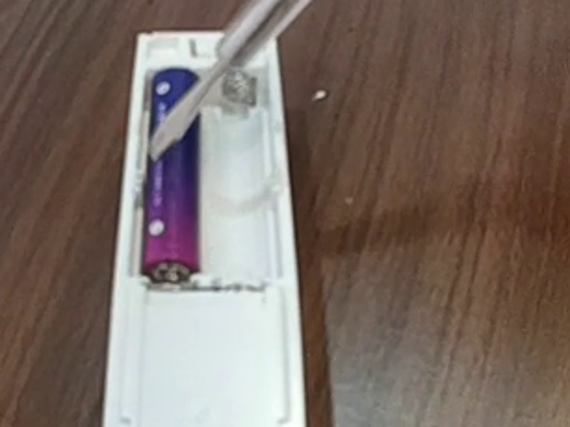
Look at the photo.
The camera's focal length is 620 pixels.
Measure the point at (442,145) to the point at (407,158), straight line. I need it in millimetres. 8 mm.
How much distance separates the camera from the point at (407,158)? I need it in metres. 0.133 m.
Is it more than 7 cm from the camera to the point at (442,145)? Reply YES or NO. YES.
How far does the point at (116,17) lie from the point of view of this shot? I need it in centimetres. 18.2 cm.
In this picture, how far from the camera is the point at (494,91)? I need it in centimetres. 13.8 cm.
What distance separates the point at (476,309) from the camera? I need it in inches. 4.5 in.
